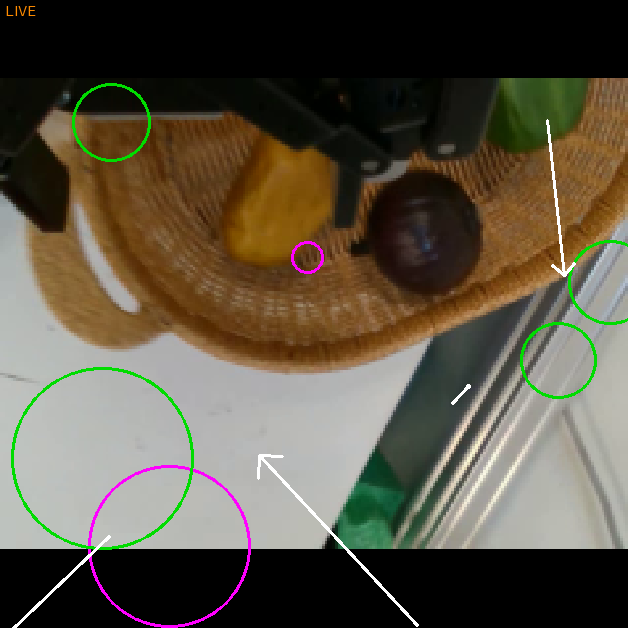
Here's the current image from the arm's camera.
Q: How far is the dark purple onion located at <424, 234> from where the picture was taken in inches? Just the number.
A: 13.8
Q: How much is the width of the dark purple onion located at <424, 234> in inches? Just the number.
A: 3.0
